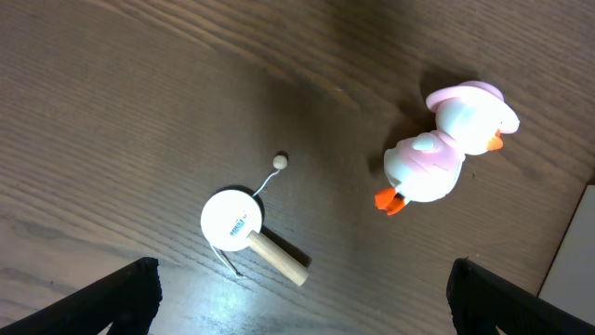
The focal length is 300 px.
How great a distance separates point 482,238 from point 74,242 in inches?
13.94

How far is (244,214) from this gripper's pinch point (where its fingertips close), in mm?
162

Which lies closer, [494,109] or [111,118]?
[494,109]

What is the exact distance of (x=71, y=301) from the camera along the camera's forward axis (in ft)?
0.222

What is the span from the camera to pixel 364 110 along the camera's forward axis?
10.47 inches

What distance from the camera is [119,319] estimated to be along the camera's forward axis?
0.270ft

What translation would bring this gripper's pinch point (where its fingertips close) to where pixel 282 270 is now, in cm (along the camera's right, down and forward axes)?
(-1.3, 5.0, 15.1)

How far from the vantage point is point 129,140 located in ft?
0.835

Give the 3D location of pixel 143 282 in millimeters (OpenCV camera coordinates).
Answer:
(-46, 34, 89)

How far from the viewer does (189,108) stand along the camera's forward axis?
0.258 metres

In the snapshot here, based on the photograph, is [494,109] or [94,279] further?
[94,279]

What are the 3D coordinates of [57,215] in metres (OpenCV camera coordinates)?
(-0.204, 0.039, 0.251)

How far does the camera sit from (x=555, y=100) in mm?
276

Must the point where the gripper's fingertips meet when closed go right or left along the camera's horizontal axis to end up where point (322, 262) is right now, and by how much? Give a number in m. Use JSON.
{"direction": "right", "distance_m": 0.020}

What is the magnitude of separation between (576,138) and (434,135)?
168mm

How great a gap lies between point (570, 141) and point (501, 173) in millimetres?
73

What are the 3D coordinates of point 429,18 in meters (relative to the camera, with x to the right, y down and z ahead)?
(0.117, -0.136, 0.271)

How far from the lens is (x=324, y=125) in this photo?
0.866 feet

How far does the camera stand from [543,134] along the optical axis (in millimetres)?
275

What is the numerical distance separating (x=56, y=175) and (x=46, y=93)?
0.228 feet

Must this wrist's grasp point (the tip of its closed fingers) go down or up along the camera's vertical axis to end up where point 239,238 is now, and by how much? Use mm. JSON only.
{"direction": "down", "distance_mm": 24}

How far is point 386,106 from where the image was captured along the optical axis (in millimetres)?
267

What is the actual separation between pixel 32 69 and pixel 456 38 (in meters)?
0.369

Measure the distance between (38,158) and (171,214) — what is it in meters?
0.120
